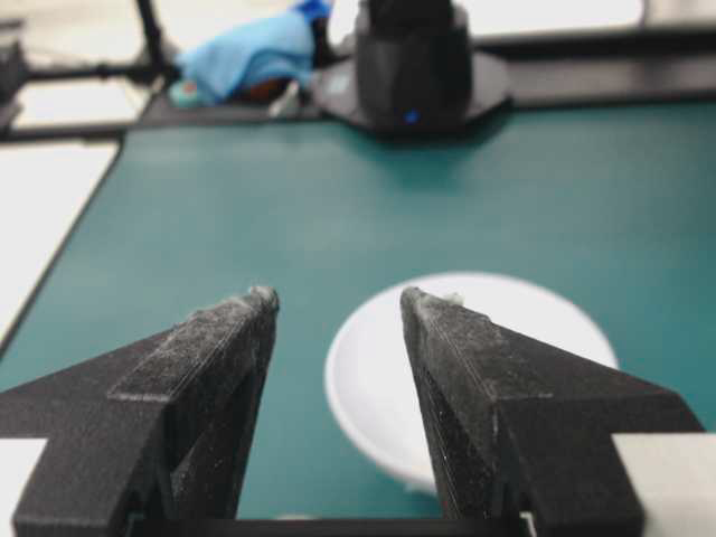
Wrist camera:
1. Is a crumpled blue cloth visible? Write 1 for yes and 0 for no.
1
